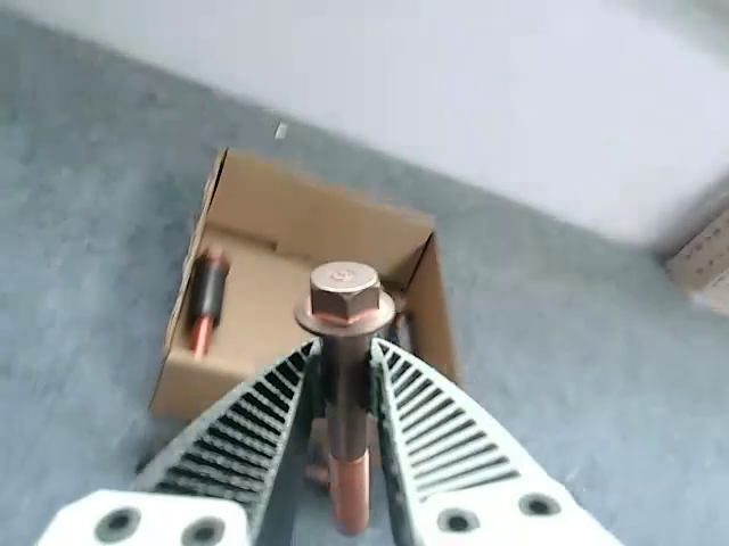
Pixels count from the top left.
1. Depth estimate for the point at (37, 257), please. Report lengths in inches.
10.8 inches.
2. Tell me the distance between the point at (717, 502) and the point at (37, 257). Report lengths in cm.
roughly 48.5 centimetres
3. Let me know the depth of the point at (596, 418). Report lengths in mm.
386 millimetres, roughly.
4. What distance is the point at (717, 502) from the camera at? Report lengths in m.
Roughly 0.382 metres.
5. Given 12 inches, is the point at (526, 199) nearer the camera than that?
no
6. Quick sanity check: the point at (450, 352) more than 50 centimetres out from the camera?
no
